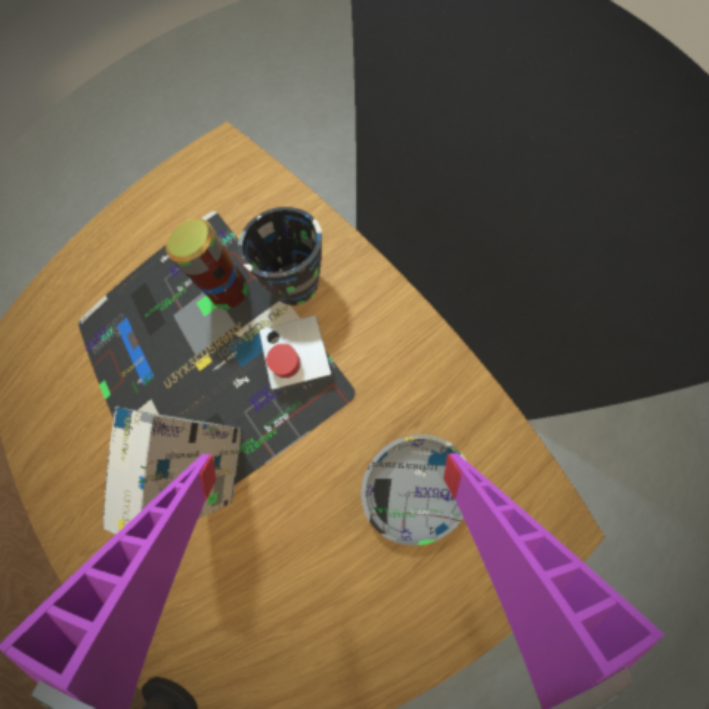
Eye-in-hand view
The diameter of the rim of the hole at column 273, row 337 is 16 mm.
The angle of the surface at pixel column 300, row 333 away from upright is 90°.
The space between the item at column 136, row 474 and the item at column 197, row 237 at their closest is 146 mm.
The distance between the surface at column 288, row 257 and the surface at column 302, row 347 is 121 mm.
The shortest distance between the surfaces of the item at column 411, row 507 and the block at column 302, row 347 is 98 mm.
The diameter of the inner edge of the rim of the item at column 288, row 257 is 78 mm.
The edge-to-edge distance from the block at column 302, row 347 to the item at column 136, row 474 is 60 mm.
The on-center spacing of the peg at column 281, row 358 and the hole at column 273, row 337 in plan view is 35 mm.
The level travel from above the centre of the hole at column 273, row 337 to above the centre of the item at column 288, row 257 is 81 mm.
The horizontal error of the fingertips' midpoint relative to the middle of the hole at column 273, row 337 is 151 mm.
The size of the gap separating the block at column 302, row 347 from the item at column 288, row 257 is 24 mm.
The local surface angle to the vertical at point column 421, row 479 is 90°.
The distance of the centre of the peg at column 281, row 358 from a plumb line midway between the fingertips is 117 mm.
